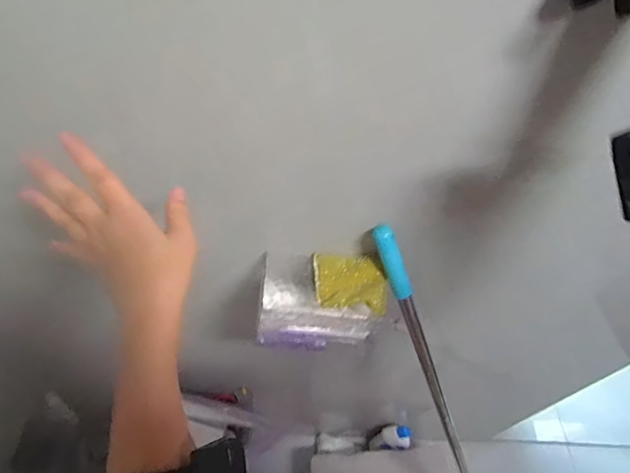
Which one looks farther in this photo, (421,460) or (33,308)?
(421,460)

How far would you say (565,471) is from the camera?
1412 mm

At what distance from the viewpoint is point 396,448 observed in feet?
4.003

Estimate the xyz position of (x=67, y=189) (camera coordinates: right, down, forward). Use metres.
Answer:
(-0.197, -0.037, 0.338)

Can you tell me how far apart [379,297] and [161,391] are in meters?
0.302

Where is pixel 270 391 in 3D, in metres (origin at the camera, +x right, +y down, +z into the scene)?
(-0.139, 0.487, 1.341)

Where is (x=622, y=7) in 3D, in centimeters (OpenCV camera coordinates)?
(20.5, -15.3, 28.4)

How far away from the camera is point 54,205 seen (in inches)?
13.97

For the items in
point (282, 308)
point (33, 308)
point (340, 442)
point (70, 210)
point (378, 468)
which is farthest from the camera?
point (340, 442)

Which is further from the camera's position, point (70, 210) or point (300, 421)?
point (300, 421)

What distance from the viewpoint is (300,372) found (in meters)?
1.350

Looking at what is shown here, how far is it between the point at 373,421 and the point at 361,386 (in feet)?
0.369

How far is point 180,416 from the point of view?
327mm

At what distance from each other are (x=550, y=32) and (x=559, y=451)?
1542 millimetres

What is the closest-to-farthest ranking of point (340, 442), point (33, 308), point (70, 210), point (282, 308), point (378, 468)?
point (70, 210) < point (282, 308) < point (33, 308) < point (378, 468) < point (340, 442)

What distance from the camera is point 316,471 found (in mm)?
1142

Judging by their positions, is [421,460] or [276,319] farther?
[421,460]

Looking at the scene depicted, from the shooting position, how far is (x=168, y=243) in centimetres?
34.5

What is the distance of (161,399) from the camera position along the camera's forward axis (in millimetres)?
319

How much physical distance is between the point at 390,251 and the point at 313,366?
35.80 inches

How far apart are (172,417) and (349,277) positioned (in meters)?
0.294

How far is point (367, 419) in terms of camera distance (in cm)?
133.2

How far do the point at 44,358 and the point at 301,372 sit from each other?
71.1 centimetres
